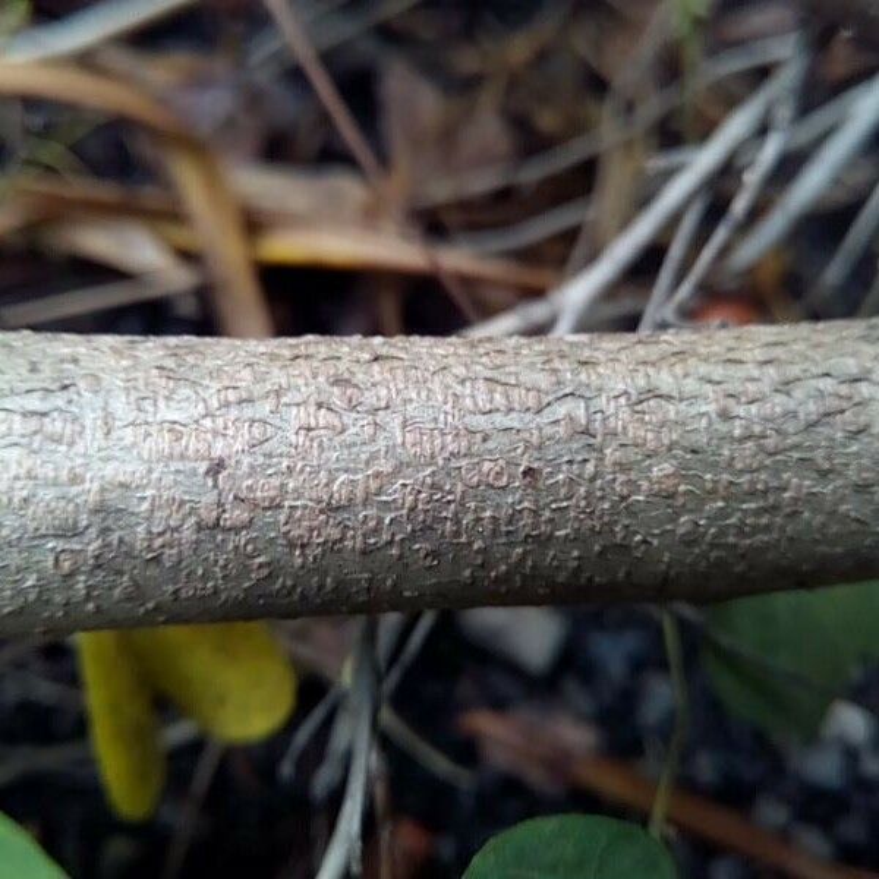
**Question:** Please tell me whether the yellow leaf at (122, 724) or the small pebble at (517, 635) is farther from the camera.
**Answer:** The small pebble is farther.

